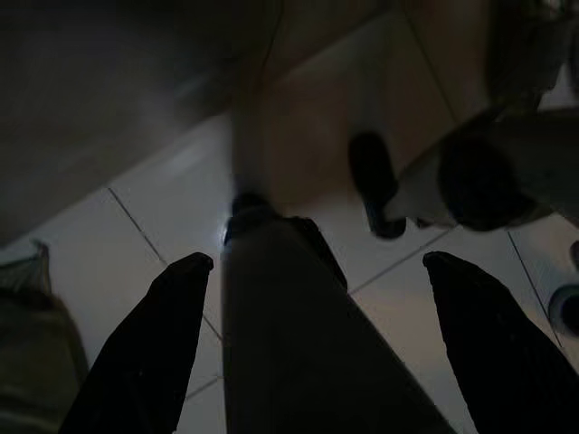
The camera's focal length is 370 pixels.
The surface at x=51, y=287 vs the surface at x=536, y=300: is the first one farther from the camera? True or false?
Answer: false
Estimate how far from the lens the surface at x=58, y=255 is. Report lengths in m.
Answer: It's roughly 0.580 meters from the lens.
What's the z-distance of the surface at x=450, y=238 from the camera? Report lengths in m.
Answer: That's 0.659 meters.
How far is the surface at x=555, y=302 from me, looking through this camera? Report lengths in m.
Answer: Close to 0.689 meters.
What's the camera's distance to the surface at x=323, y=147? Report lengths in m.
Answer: Looks like 0.613 meters.
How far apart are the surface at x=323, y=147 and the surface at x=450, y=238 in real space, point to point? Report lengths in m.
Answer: My estimate is 0.281 meters.
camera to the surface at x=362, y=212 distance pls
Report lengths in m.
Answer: Looks like 0.639 meters.
